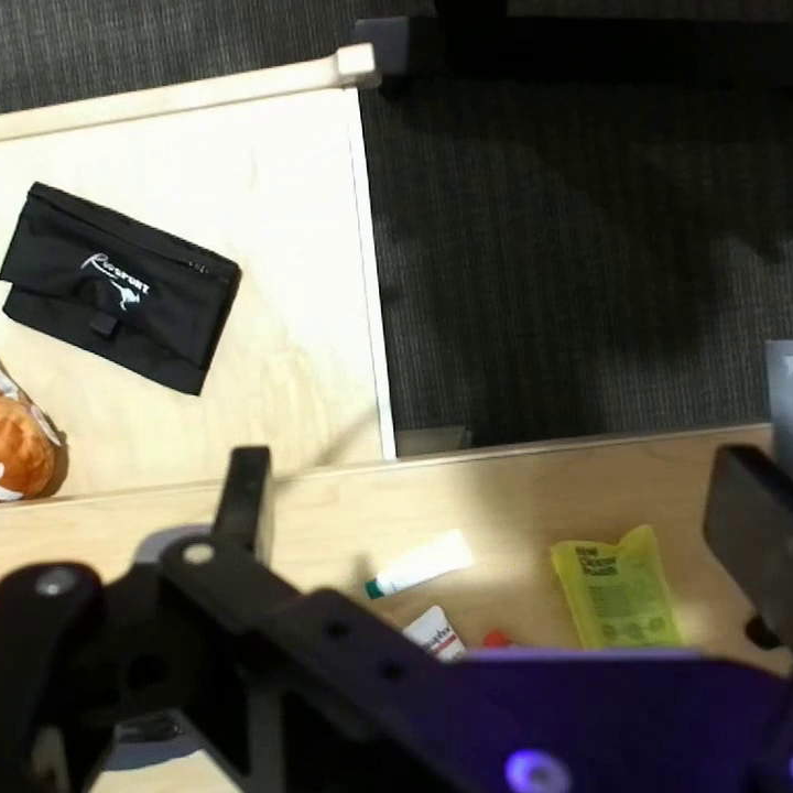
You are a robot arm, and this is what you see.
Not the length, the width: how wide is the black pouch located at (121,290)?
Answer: 4.1 inches
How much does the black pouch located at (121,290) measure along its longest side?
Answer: 6.6 inches
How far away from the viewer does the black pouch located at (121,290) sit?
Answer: 22.9 inches
